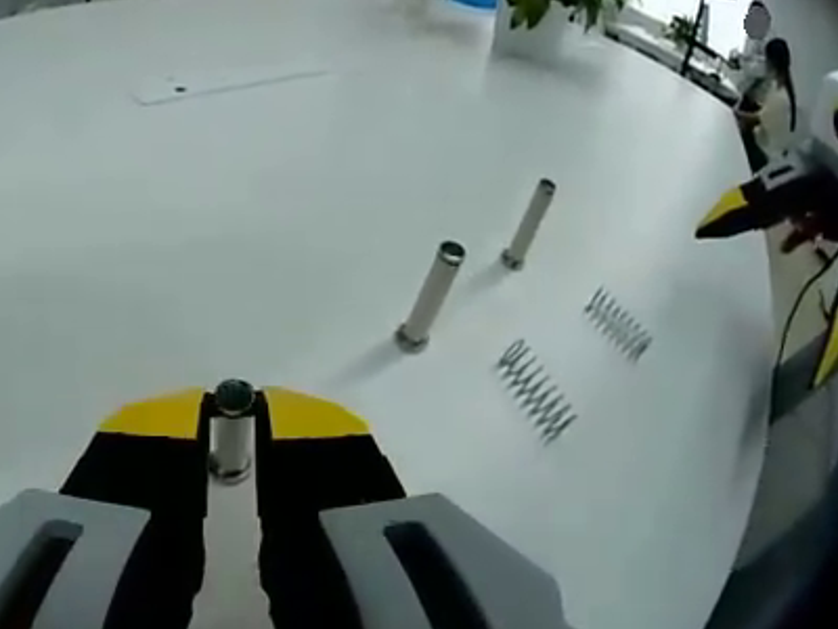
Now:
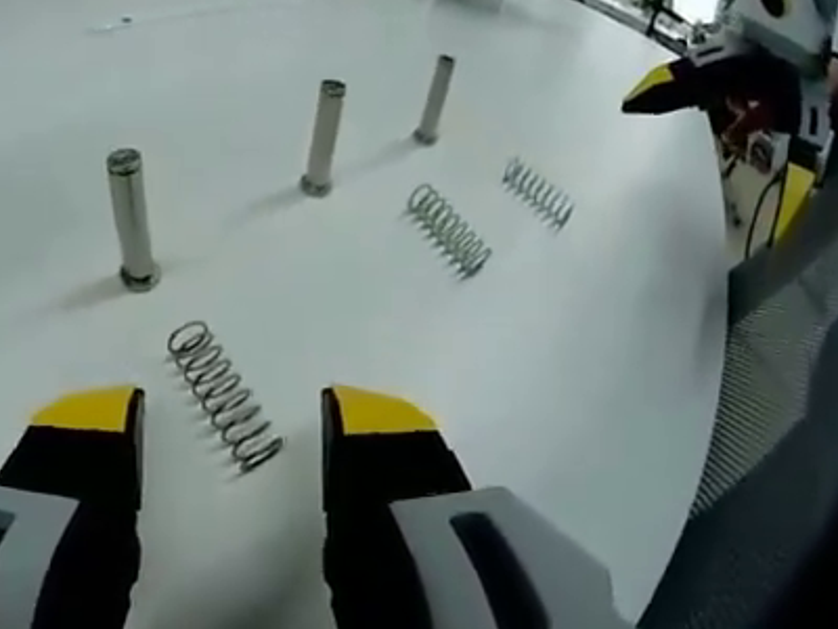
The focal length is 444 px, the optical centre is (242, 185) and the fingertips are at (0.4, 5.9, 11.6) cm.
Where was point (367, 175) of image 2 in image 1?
[459, 313]
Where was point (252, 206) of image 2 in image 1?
[349, 367]
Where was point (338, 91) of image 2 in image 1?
[452, 255]
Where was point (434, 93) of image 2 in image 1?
[528, 219]
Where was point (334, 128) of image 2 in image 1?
[443, 290]
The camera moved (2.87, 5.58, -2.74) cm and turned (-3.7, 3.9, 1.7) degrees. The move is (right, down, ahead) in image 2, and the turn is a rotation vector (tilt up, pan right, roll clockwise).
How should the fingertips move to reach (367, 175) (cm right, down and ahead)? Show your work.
In image 1: (459, 313)
Lens distortion: too large to triangulate
Depth: about 24.0 cm
Right of the camera: about 7.0 cm
Down from the camera: about -0.6 cm
Offset = (right, down, depth) - fingertips = (7.0, -0.6, 24.0) - (0.4, 5.9, 11.6) = (6.6, -6.5, 12.4) cm
If I closed now, would that point be between the fingertips? no
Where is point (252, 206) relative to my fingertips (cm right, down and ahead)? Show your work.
In image 1: (349, 367)
Lens distortion: too large to triangulate
Depth: about 21.4 cm
Right of the camera = (x - centre x) * depth / focal length = (252 - 242) * 21.4 / 444 = 0.5 cm
Down from the camera = (y - centre y) * depth / focal length = (206 - 185) * 21.4 / 444 = 1.0 cm
Offset = (right, down, depth) - fingertips = (0.5, 1.0, 21.4) - (0.4, 5.9, 11.6) = (0.1, -4.9, 9.8) cm
If I closed now, would that point be between the fingertips? no
